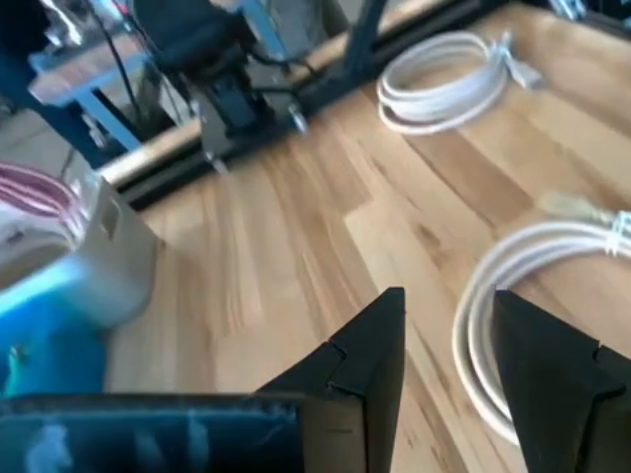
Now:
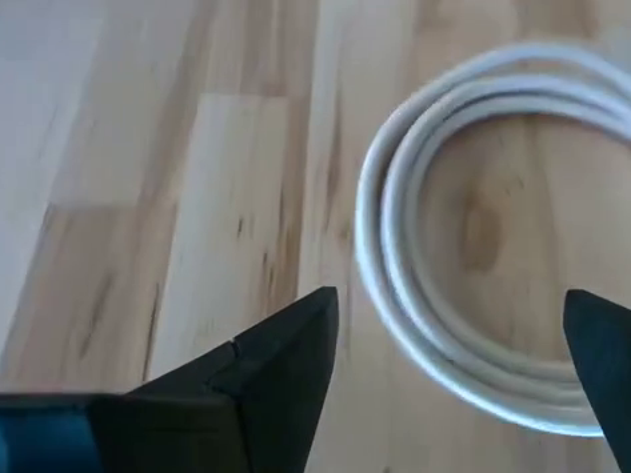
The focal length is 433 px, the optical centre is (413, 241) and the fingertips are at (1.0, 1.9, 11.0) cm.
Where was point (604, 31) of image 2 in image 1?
[538, 200]
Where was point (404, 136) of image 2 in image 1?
[468, 318]
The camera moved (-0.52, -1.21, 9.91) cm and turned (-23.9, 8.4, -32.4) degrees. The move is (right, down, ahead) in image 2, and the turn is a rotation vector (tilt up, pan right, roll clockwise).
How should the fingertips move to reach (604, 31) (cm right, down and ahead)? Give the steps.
Match in image 1: (538, 200)
Lens distortion: small
Corrected for the turn = (538, 200) rotated by (23.9, -8.4, 32.4) degrees = (538, 79)
Parallax in x = 538 - 604 = -66 px
Pixels from centre = 538 - 413 = 125 px
Depth = (focal length * move right - pixels from centre * move ahead) / parallax = (433 * (-0.52) - 125 * 9.91) / (-66) = (-225.16 - 1238.75) / (-66) = -1463.91 / (-66) = 22.2 cm
Right of the camera ~ 9.9 cm
Down from the camera ~ -10.9 cm
Offset = (right, down, depth) - fingertips = (9.9, -10.9, 22.2) - (1.0, 1.9, 11.0) = (8.9, -12.8, 11.2) cm
Between the fingers? no
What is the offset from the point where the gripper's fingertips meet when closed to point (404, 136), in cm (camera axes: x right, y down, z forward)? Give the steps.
Match in image 1: (468, 318)
Lens distortion: small
Corrected for the turn = (468, 318) rotated by (23.9, -8.4, 32.4) degrees = (408, 144)
Parallax in y = 144 - 136 = 8 px, too small to triangulate
Depth by eye ~ 16.4 cm
Right of the camera = (x - centre x) * depth / focal length = (404 - 413) * 16.4 / 433 = -0.3 cm
Down from the camera = (y - centre y) * depth / focal length = (136 - 241) * 16.4 / 433 = -4.0 cm
Offset = (right, down, depth) - fingertips = (-0.3, -4.0, 16.4) - (1.0, 1.9, 11.0) = (-1.3, -5.9, 5.4) cm
Between the fingers? no
